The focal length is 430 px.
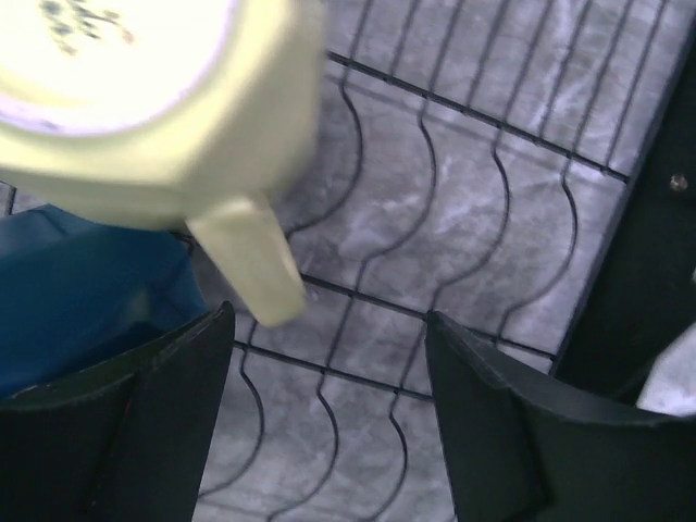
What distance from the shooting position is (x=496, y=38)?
20.0cm

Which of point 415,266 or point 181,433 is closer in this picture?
point 181,433

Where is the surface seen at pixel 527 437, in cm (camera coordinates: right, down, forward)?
(2.8, 2.7, 6.5)

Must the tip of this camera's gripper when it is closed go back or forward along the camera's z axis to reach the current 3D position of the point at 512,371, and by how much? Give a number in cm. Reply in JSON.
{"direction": "back", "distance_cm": 6.0}

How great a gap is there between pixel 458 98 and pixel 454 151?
0.025m

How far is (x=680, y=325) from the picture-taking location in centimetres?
23.1

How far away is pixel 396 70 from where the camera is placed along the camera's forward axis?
19.7cm

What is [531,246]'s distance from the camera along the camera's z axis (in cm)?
21.7

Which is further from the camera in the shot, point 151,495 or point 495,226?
point 495,226

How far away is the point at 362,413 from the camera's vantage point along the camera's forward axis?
0.718ft

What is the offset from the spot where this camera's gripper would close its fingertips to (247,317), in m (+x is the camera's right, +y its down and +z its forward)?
(-0.042, 0.008, 0.056)

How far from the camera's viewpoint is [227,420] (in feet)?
0.692

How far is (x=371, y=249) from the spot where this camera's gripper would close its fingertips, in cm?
6.6

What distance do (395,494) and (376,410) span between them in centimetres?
5.0

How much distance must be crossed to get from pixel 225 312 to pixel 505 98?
16.4 centimetres

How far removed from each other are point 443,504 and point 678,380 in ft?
0.495

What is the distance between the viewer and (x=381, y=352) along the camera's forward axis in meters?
0.216

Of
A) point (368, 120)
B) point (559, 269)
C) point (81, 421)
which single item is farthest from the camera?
point (559, 269)

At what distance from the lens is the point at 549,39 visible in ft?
0.668

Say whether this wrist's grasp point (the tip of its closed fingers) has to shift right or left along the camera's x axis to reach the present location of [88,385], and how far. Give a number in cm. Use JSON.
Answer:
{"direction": "left", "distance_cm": 4.1}

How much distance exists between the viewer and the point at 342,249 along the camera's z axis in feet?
0.675

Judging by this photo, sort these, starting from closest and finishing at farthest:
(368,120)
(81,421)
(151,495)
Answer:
(81,421) → (151,495) → (368,120)

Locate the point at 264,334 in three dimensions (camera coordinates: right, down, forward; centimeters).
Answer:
(-4.0, 3.4, 20.7)

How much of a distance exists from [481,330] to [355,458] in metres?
0.094

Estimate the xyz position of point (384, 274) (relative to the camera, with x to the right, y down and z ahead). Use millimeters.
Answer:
(19, 5, 210)

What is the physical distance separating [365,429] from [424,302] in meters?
0.072
